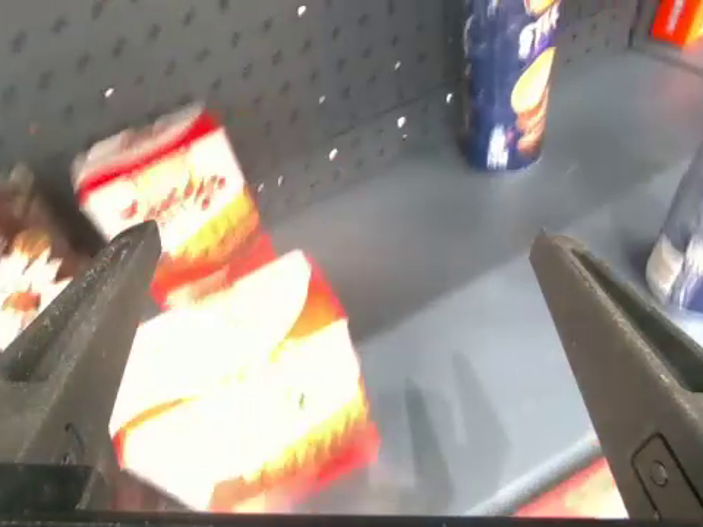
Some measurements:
Can you tell how far the surface at <279, 132> is from the camera? 38.9 centimeters
Checking: how far is the surface at <640, 75> from my camera right now? 51.2 centimeters
Estimate depth: the surface at <264, 349>. 19.0 centimeters
When you look at this photo, can you tell me which of the two, the surface at <195, 359> or the surface at <530, 201>, is positioned farther away from the camera that took it? the surface at <530, 201>
How much farther into the scene does the surface at <385, 106> lie than the surface at <308, 385>? 21.7 centimeters
How far apart are the surface at <195, 359> and the surface at <264, 349> in real space, point to point? 2.9 centimeters
